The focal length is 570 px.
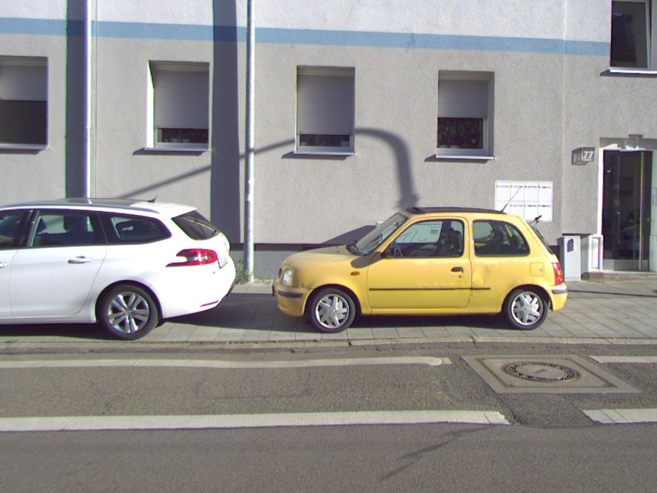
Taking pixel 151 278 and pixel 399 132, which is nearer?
pixel 151 278

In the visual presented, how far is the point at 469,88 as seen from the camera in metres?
10.3

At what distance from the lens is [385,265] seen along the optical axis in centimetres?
674

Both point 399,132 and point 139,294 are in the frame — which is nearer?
point 139,294

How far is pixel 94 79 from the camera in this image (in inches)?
388

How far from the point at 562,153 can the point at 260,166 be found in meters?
5.43

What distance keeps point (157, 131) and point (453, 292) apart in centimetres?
630

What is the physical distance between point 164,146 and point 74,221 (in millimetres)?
3142

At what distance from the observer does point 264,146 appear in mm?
9976

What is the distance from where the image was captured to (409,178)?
33.1 ft

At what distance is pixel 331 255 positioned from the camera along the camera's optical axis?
6874mm

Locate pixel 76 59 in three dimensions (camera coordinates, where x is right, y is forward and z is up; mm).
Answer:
(-4259, 9824, 3061)

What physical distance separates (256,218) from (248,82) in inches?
88.5

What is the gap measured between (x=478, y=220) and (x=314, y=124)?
443 cm

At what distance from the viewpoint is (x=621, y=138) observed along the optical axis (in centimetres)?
1032

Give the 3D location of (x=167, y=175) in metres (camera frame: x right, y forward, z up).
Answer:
(-2.75, 9.99, 1.19)

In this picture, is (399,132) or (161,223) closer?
(161,223)

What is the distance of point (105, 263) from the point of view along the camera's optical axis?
6.45 meters

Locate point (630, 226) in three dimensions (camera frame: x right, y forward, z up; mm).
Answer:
(6852, 12635, 433)

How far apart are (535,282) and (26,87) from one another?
29.5ft

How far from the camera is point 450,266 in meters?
6.75
